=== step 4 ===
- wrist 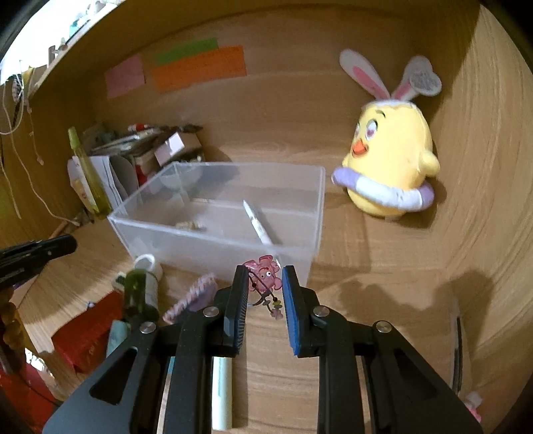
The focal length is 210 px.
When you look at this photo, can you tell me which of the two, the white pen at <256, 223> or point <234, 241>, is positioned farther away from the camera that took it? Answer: the white pen at <256, 223>
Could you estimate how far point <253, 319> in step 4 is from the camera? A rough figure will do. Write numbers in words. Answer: nineteen centimetres
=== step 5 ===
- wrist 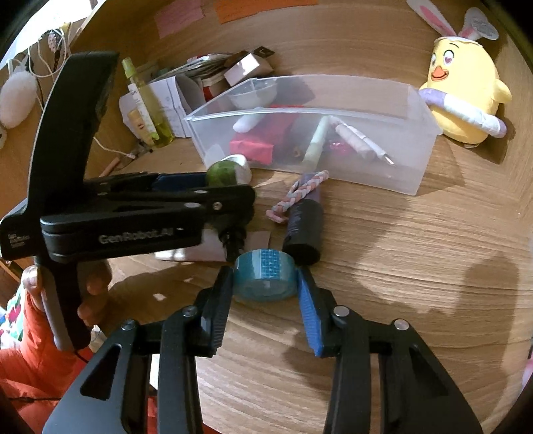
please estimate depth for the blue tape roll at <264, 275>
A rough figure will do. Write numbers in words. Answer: eleven centimetres
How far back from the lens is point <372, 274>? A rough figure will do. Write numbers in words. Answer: thirteen centimetres
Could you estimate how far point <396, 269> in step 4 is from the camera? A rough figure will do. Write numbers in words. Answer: twenty-one centimetres
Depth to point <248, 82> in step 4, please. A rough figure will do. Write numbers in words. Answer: thirty-two centimetres
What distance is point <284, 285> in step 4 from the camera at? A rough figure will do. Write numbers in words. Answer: eleven centimetres
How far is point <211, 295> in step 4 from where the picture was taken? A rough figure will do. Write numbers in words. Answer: twenty centimetres
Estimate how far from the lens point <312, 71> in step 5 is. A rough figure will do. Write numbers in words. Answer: thirty-two centimetres
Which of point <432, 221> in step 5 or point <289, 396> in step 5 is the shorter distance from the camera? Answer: point <289, 396> in step 5
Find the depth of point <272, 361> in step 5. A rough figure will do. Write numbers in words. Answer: eleven centimetres
